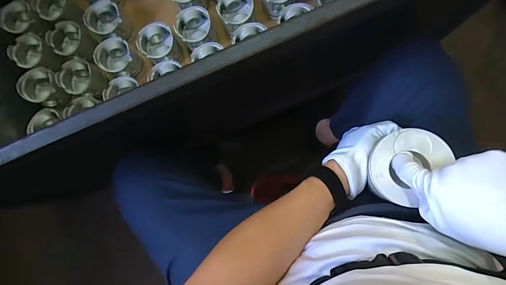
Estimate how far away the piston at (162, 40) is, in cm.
76.6
